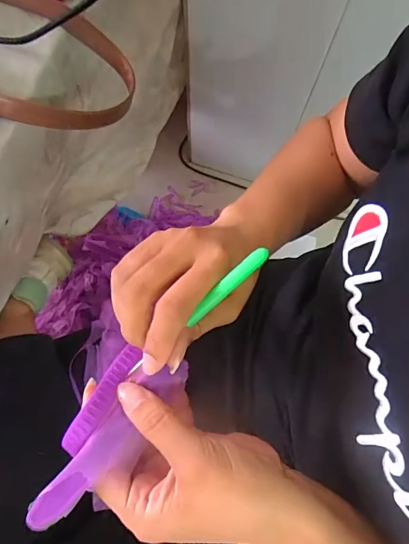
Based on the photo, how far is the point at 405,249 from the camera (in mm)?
232

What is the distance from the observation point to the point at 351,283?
0.833ft

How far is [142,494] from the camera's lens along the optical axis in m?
0.210

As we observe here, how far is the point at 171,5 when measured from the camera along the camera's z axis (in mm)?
596

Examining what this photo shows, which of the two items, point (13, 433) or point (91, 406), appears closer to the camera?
point (91, 406)

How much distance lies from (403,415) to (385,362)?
3.0cm

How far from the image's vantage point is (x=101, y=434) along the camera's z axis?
21.1cm

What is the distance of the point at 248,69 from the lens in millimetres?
736

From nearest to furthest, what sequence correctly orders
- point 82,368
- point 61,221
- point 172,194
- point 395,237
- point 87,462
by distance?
point 87,462
point 395,237
point 82,368
point 61,221
point 172,194

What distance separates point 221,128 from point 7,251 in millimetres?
635

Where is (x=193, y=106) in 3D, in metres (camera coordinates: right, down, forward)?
(-0.026, -0.373, 0.869)

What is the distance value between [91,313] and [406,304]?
668 mm

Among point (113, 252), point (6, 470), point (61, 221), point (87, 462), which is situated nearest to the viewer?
point (87, 462)

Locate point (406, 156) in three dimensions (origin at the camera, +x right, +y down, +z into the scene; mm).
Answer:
(126, -72, 245)

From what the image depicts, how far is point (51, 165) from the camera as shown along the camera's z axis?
43.3 centimetres

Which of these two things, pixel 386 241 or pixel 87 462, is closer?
pixel 87 462

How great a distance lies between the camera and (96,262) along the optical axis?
82.0 centimetres

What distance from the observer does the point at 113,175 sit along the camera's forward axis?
0.754 metres

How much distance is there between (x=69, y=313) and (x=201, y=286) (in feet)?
2.155

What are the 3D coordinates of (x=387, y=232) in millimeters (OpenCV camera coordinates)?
(114, -25, 244)

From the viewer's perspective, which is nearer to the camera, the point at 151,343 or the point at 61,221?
the point at 151,343

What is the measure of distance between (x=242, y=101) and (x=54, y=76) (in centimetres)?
50.5

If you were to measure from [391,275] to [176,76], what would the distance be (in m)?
0.720
